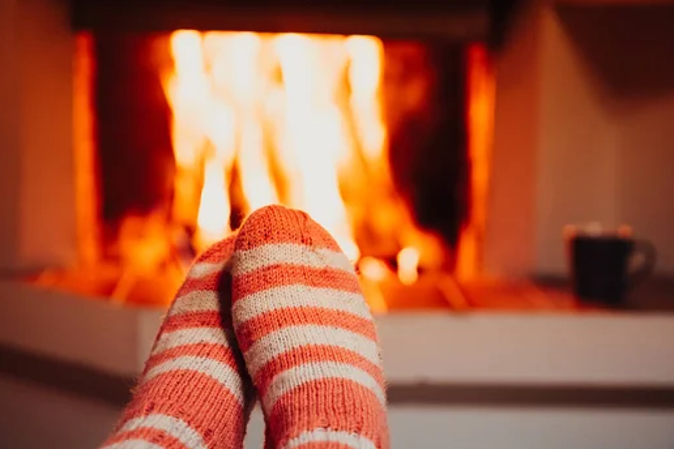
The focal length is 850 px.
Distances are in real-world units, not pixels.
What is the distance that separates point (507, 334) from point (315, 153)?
456mm

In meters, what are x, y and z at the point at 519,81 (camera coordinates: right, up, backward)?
(0.26, 0.20, -1.21)

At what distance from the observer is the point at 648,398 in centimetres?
102

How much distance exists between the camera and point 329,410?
28.1 inches

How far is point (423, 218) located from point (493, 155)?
144mm

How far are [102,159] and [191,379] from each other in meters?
0.61

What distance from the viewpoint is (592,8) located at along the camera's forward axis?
46.8 inches

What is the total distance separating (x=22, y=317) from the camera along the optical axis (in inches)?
42.0

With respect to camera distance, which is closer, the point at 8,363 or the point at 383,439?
the point at 383,439

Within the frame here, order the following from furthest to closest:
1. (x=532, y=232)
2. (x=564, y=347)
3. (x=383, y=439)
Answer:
(x=532, y=232) > (x=564, y=347) > (x=383, y=439)

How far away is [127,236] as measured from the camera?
1.32 m

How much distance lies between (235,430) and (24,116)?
589mm

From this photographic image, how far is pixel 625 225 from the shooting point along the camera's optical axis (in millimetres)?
1247

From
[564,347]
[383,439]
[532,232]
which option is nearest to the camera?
[383,439]

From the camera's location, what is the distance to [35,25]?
1.15 m

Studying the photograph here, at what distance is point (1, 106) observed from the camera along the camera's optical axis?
1.15 m

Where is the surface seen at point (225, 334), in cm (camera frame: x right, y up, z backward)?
(-12, -12, -88)

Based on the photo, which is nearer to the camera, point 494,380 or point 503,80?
point 494,380

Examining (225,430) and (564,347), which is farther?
(564,347)

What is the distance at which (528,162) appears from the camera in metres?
1.20

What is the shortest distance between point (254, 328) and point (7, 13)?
59 centimetres

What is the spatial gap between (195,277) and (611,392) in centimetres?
52

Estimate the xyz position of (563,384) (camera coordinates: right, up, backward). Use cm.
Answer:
(27, -19, -101)
